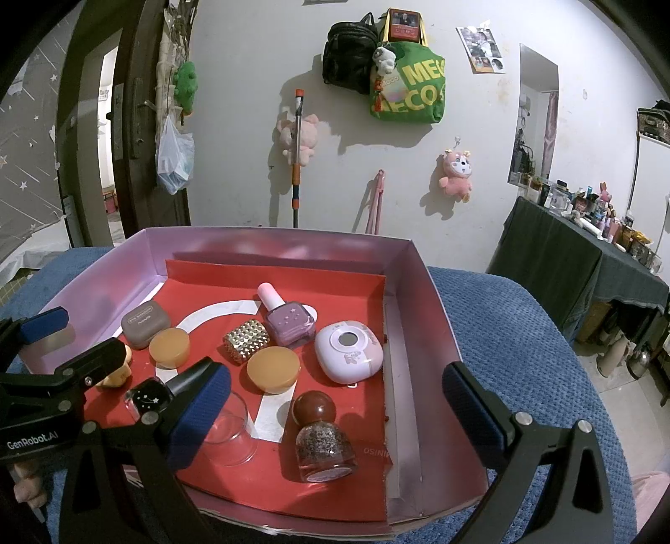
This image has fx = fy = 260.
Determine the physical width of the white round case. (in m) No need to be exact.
0.04 meters.

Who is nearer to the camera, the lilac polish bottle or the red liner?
The red liner.

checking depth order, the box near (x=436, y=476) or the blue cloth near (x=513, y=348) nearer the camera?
The box.

